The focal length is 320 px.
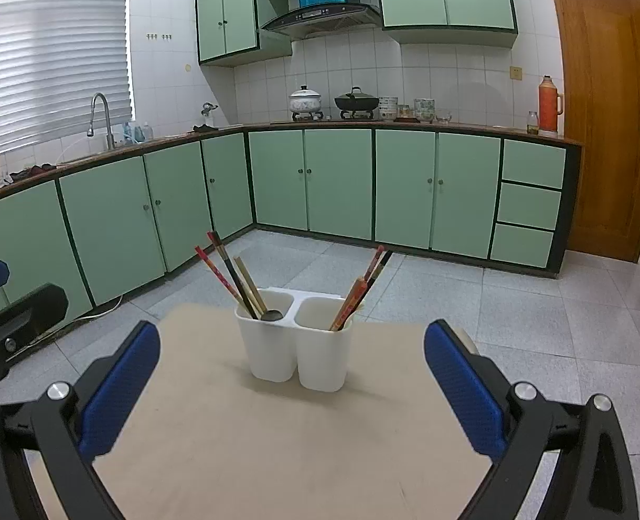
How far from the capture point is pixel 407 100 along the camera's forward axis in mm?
1991

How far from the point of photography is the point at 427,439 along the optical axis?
0.34 m

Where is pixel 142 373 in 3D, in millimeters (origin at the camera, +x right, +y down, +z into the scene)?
(-59, 40, 93)

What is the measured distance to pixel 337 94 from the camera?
2.20m

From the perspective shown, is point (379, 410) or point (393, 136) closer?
point (379, 410)

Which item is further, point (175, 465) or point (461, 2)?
point (461, 2)

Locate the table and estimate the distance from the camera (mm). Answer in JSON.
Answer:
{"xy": [291, 468], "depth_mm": 321}

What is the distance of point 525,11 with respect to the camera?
1.29 m

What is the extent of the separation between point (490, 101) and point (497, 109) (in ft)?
0.24

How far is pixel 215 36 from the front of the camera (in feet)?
6.37

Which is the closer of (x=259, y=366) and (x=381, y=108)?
(x=259, y=366)

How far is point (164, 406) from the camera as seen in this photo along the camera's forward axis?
39.2 cm

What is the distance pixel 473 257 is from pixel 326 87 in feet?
5.33

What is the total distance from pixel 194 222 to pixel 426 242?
1.40 meters

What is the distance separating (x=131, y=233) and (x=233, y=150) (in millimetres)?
934

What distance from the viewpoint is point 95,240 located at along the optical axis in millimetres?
1277

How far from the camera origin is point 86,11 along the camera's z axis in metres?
1.17

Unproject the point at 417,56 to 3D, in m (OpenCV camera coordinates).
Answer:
(0.700, -1.362, 1.813)

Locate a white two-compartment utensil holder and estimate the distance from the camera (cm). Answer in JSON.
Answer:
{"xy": [299, 345], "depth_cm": 39.9}
